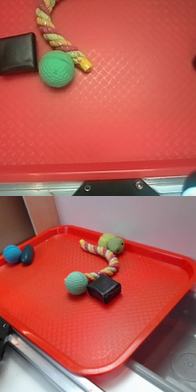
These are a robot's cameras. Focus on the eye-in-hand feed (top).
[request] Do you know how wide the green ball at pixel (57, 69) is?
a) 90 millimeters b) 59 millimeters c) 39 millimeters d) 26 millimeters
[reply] c
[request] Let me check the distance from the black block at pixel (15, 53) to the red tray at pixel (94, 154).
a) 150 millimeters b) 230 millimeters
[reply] a
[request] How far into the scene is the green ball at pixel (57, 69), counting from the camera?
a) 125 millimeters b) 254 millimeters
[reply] b
